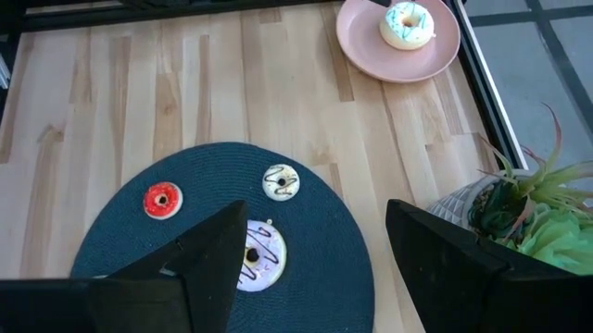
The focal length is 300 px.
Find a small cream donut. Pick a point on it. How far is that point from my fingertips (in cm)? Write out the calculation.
Where the fingertips would meet: pixel (323, 216), depth ≈ 10.9 cm
Small cream donut: pixel (406, 27), depth ≈ 45.2 cm
Forward = object depth - fingertip depth = 45.2 - 10.9 = 34.3 cm
Right of the fingertips ≈ 15.8 cm
Down from the fingertips ≈ -22.6 cm
Distance = √(forward² + right² + down²) = √(34.3² + 15.8² + (-22.6)²) = 44.0 cm
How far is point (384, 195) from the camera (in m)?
0.414
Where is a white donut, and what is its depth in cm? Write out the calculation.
Position in the image: (281, 183)
Edge pixels: (262, 183), (299, 183)
Size in the image = 299 - 262 = 37 px
Real size ≈ 4.9 cm
Depth = focal length × real size / size in the image = 300 × 4.9 / 37 = 39.7 cm
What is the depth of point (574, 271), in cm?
24.0
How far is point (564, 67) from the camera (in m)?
1.503
